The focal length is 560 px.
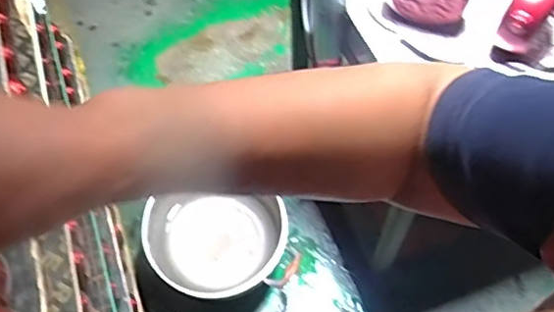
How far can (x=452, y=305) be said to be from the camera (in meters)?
1.374

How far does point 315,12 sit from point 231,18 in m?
0.928

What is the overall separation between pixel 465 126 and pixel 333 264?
113.2 centimetres

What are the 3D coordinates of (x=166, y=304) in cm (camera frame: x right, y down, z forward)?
(-26.5, 34.8, 135.1)

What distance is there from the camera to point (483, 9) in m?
0.980

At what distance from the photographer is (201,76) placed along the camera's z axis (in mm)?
1708

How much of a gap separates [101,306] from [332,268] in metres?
0.616

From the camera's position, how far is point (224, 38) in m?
1.793

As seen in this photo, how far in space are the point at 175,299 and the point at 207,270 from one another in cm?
11.6

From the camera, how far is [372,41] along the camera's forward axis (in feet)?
3.150

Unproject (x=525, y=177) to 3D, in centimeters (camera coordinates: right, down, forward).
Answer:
(12.0, 0.9, 28.4)

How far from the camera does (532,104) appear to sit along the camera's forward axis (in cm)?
28.6

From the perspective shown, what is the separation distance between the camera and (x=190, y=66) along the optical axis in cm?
174.5

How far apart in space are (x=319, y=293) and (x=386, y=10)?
73.0cm

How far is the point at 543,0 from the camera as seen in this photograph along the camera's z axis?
83.2 cm

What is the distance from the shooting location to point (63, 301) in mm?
802

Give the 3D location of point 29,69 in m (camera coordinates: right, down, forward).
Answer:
(-0.457, -0.160, 1.000)
